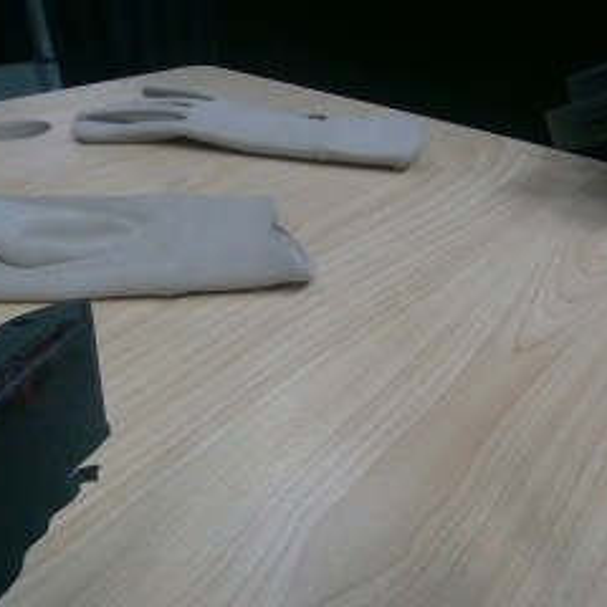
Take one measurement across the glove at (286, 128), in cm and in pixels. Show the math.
Physical span ≈ 24.5 cm
Endpoints: (83, 111), (418, 139)
Apparent span = √((418 − 83)² + (139 − 111)²) = 336 px
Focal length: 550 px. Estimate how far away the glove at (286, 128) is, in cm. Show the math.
Depth = focal length × physical span ÷ apparent span = 550 × 24.5 ÷ 336 = 40.1 cm
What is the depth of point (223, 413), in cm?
17.8
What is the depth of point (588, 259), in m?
0.27
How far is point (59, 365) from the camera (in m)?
0.08
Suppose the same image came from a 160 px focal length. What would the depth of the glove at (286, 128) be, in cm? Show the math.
Depth = focal length × physical span ÷ apparent span = 160 × 24.5 ÷ 336 = 11.7 cm
